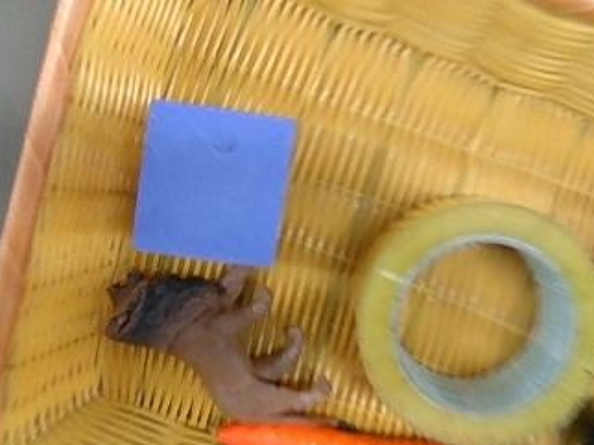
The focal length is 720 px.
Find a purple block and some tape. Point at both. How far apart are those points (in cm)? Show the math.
Purple block: at (213, 185), depth ≈ 28.9 cm
Tape: at (524, 397), depth ≈ 32.7 cm
Offset in the image plane ≈ 16.6 cm
Depth offset = 32.7 − 28.9 = 3.8 cm
Straight-line distance = √(offset in the image plane² + depth offset²) = √(16.6² + 3.8²) = 17.0 cm
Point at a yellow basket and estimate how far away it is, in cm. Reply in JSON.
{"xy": [443, 69], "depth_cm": 34.3}
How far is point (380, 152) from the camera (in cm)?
35.0
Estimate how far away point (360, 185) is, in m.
0.353
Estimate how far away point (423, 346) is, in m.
0.366
